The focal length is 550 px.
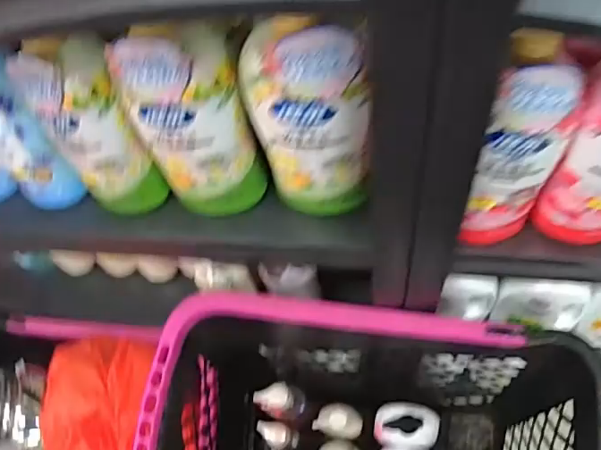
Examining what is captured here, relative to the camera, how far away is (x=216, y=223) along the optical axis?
1.964 feet

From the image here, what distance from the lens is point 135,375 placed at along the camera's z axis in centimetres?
79.5

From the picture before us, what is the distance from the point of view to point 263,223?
592mm

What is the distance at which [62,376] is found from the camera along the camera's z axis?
797 mm

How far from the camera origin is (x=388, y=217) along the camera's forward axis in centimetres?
47.0

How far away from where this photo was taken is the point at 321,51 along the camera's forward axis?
35.6 cm

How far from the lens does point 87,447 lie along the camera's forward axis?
0.71 m

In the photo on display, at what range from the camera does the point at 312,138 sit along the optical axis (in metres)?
0.44

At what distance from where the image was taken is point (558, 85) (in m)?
0.33
